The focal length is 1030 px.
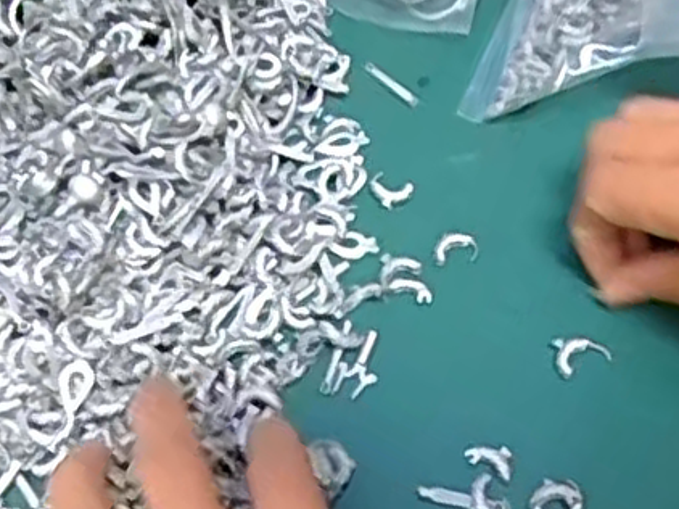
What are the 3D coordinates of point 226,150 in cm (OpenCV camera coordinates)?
(-3.8, -3.5, 34.4)

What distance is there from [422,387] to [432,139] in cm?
9.1

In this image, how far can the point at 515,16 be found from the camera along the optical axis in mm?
374

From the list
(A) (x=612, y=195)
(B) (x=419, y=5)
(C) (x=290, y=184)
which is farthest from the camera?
(B) (x=419, y=5)

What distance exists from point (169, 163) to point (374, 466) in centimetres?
11.6

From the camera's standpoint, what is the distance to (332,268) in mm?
328

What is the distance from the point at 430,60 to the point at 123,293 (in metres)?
0.139

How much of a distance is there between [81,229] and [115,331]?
1.31 inches

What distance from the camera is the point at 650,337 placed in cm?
31.4

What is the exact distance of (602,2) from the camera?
371mm

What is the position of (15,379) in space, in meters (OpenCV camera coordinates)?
(-0.094, 0.036, 0.301)

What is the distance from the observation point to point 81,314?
312 mm

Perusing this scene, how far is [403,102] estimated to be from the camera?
0.363 m

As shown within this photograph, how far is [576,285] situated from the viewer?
1.067 feet

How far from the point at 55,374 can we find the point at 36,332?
0.014 m

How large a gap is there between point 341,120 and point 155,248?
0.080 m

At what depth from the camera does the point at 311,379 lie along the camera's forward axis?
31.1 centimetres

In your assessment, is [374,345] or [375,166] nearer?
[374,345]

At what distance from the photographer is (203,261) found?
0.322 metres

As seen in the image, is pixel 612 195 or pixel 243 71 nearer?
pixel 612 195

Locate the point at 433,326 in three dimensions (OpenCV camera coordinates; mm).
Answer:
(29, 22, 320)

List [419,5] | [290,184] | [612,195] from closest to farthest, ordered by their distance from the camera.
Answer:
1. [612,195]
2. [290,184]
3. [419,5]
